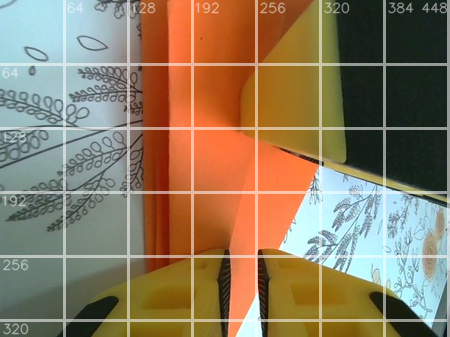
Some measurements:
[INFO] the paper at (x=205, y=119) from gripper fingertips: 1.8 in
